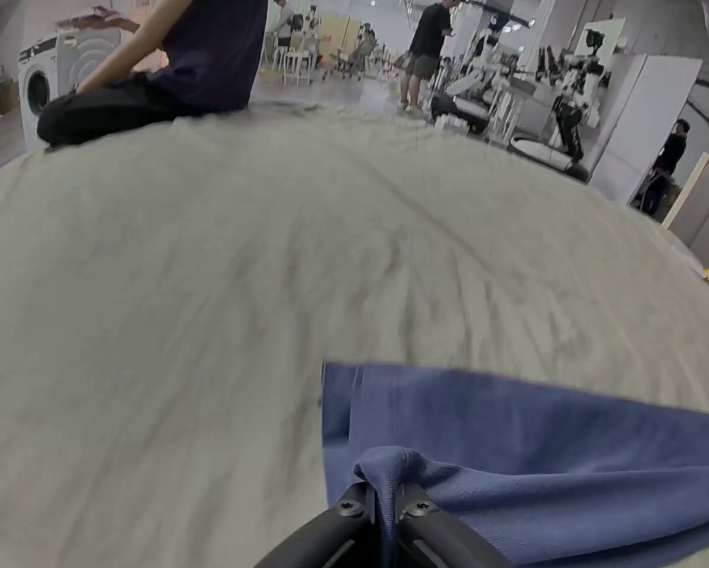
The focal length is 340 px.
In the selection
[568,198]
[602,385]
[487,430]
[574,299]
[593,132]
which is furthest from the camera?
[593,132]

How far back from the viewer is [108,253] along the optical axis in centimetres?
26.5

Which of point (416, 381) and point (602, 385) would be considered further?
point (602, 385)

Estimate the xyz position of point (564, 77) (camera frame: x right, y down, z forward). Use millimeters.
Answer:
(1549, -1687, 2003)

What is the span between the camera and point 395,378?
0.209 meters

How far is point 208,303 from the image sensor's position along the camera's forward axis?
0.237 m

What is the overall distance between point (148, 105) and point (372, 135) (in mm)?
498

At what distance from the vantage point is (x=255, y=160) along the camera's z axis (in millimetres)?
472

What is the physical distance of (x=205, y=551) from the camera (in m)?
0.113

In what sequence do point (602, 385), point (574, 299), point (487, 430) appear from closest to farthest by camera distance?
point (487, 430)
point (602, 385)
point (574, 299)

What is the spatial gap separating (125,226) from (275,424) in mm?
270

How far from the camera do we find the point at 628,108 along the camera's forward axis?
2337mm

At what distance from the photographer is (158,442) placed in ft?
0.494

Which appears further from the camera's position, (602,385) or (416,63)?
(416,63)

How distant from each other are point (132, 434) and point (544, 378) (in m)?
0.293

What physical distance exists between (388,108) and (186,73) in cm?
379.2

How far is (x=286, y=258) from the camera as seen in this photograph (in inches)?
11.60

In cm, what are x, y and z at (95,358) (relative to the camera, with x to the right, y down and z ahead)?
(-17.6, 4.1, 18.1)

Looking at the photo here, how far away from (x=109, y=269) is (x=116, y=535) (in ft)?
0.714

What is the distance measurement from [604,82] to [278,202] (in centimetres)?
296.0

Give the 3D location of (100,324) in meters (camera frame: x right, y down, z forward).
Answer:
(-0.187, 0.022, 0.203)

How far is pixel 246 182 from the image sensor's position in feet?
1.329

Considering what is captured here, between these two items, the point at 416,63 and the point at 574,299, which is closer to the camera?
the point at 574,299
